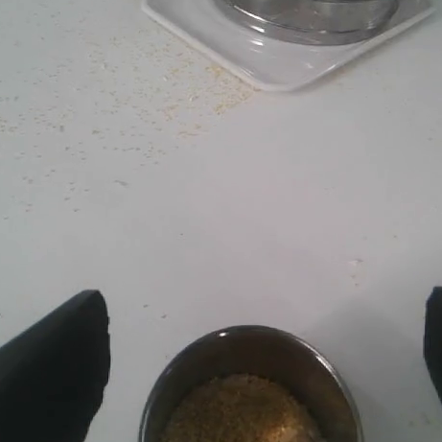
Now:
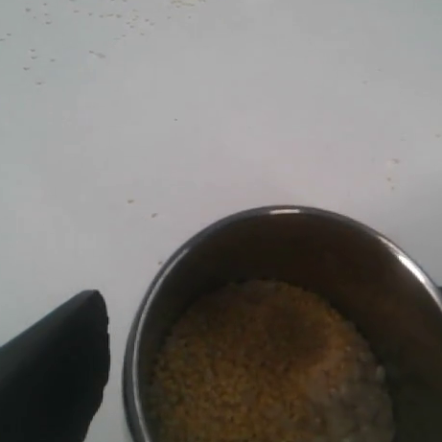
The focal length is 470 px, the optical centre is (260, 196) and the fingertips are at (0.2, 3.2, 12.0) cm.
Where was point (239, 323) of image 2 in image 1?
[219, 410]
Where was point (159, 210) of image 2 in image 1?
[167, 311]
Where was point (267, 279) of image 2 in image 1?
[242, 373]
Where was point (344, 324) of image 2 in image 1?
[299, 407]
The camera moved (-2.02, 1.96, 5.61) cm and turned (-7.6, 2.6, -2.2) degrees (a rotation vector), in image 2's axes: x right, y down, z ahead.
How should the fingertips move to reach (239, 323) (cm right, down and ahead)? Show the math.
Match in image 1: (219, 410)
Lens distortion: small
Corrected for the turn = (219, 410) rotated by (7.6, -2.6, 2.2) degrees = (193, 338)
Disparity in x = 193 - 239 = -46 px
Pixels from centre = 193 - 260 = -67 px
Depth = (focal length · move right - pixels from centre · move ahead) / disparity = (470 · (-2.02) - (-67) · 5.61) / (-46) = (-949.4 - (-375.87)) / (-46) = -573.53 / (-46) = 12.5 cm
Right of the camera = (x - centre x) · depth / focal length = (239 - 260) · 12.5 / 470 = -0.6 cm
Down from the camera = (y - centre y) · depth / focal length = (323 - 196) · 12.5 / 470 = 3.4 cm
From the fingertips = (right, down, depth) - fingertips = (-0.6, 3.4, 12.5) - (0.2, 3.2, 12.0) = (-0.8, 0.2, 0.5) cm
Between the fingers? yes
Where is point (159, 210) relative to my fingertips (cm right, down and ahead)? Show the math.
Match in image 1: (167, 311)
Lens distortion: small
Corrected for the turn = (167, 311) rotated by (7.6, -2.6, 2.2) degrees = (144, 243)
Disparity in y = 243 - 210 = 33 px
Pixels from centre = 243 - 196 = 47 px
Depth = (focal length · move down - pixels from centre · move ahead) / disparity = (470 · 1.96 - 47 · 5.61) / 33 = (921.2 - 263.67) / 33 = 657.53 / 33 = 19.9 cm
Right of the camera = (x - centre x) · depth / focal length = (159 - 260) · 19.9 / 470 = -4.3 cm
Down from the camera = (y - centre y) · depth / focal length = (210 - 196) · 19.9 / 470 = 0.6 cm
From the fingertips = (right, down, depth) - fingertips = (-4.3, 0.6, 19.9) - (0.2, 3.2, 12.0) = (-4.5, -2.6, 7.9) cm
Between the fingers? no
